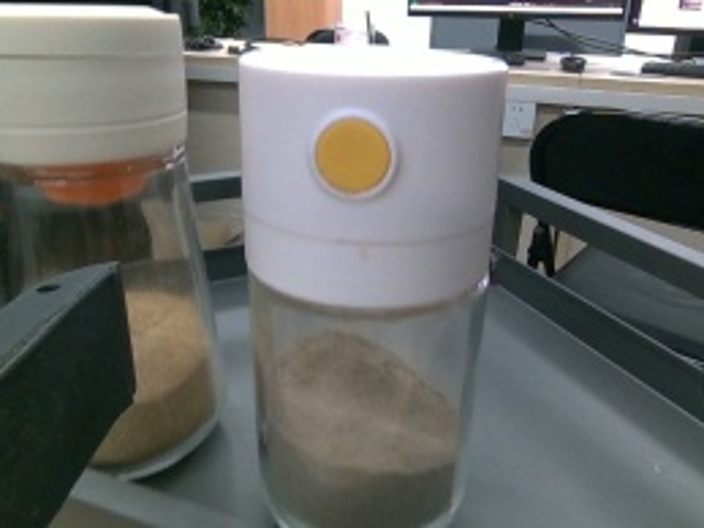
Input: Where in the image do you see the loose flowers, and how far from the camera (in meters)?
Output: This photo doesn't show any loose flowers.
Input: Give the pixel coordinates of the upright yellow-dot jar.
Output: <365, 287>
